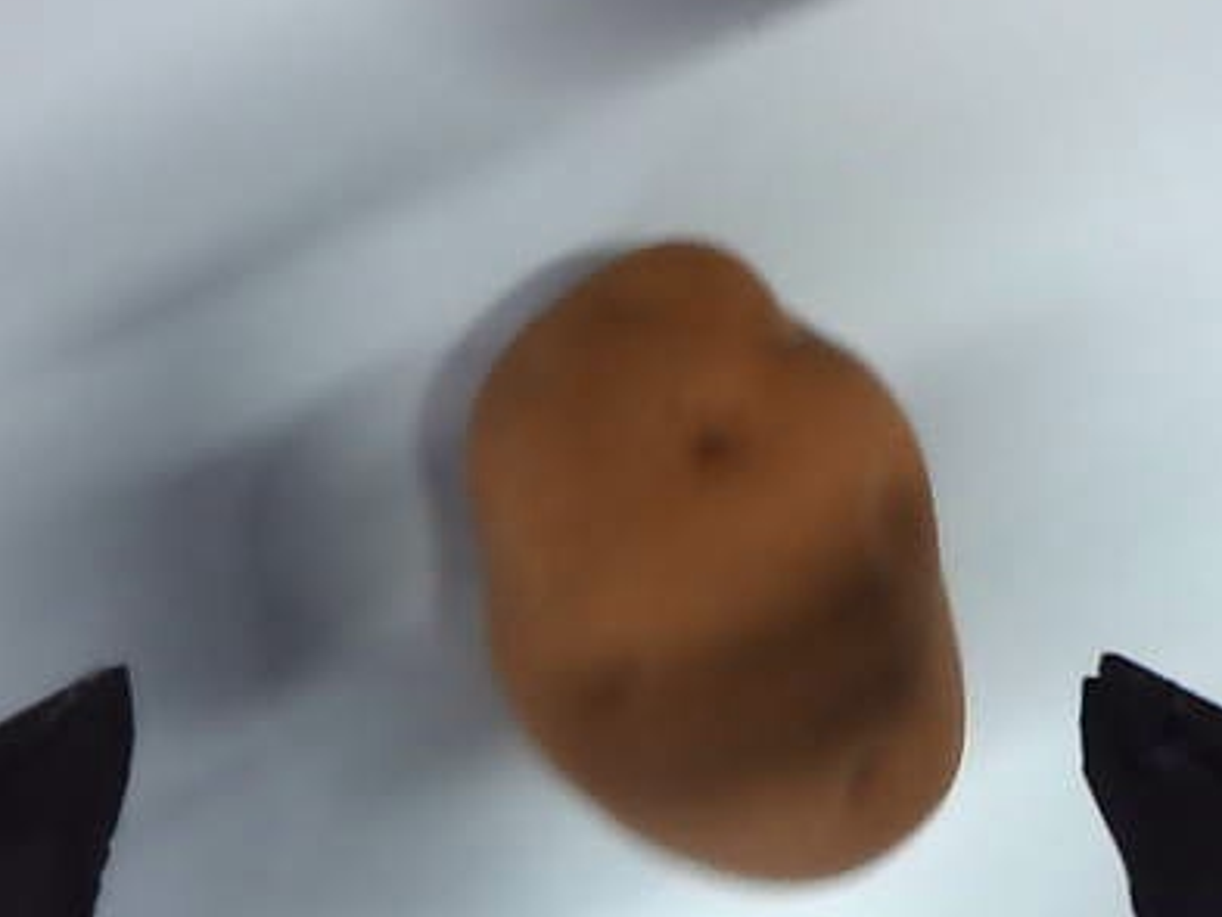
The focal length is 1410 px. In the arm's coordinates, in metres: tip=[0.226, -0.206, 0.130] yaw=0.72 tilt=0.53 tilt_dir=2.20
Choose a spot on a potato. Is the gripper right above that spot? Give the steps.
Potato: at (713, 557)
Spot straight below the gripper: (584, 693)
Error right in the image ≈ 0.016 m
Error up in the image ≈ 0.018 m
Image right, in the arm's axes = (cos(yaw), sin(yaw)) = (cos(0.72), sin(0.72)) = (0.752, 0.659)
Image up, in the arm's axes = (-sin(yaw), cos(yaw)) = (-0.659, 0.752)
Move = error right · image right + error up · image up = 0.016 · (0.752, 0.659) + 0.018 · (-0.659, 0.752) = (0.000, 0.024) m
Goal = tip + move = (0.226, -0.206) + (0.000, 0.024) = (0.226, -0.182) m
Length of the move = √(0.000² + 0.024²) = 0.024 m
Lined up (within 0.02 m)? 0.024 ≥ 0.02, so no
